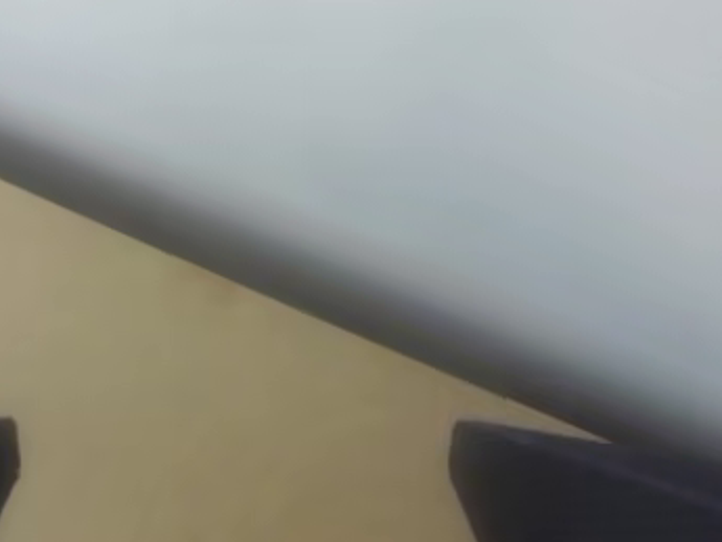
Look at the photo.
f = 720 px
**Question:** Is pixel <160, 283> more than 90 cm from where the picture was taken? (Y/N)
**Answer:** N

**Question:** Tell me how far into the scene pixel <76, 201> sits, measured from the camera.
**Answer:** 60.2 cm

**Question:** How far back from the lens is pixel <216, 181>?
**Answer:** 53.5 cm

**Question:** need distance pixel <160, 283> to pixel <76, 201>
**Answer:** 23.3 cm

**Question:** What's the distance between pixel <176, 300> and pixel <216, 181>?
**Answer:** 14.6 cm

**Question:** Guess how far pixel <17, 120> is from the lens.
**Answer:** 56.1 cm

**Question:** Order pixel <691, 363> and pixel <176, 300> by distance to the camera: which is closest?
**Answer:** Pixel <176, 300>

